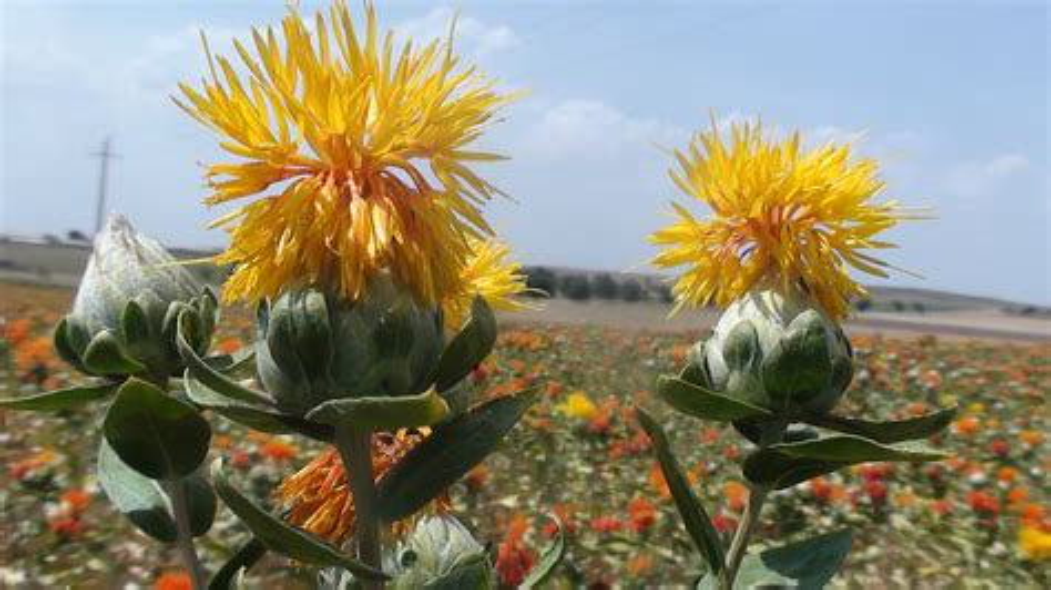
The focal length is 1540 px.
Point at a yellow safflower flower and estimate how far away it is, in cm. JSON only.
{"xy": [774, 220], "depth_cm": 24.0}
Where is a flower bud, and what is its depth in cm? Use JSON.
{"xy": [347, 347], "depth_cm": 19.3}
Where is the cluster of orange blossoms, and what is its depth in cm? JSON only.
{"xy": [333, 491], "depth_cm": 23.6}
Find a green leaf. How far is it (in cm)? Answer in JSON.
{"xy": [856, 451], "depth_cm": 21.4}
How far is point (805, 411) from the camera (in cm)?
22.9
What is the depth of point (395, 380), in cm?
19.5
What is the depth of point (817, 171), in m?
0.241
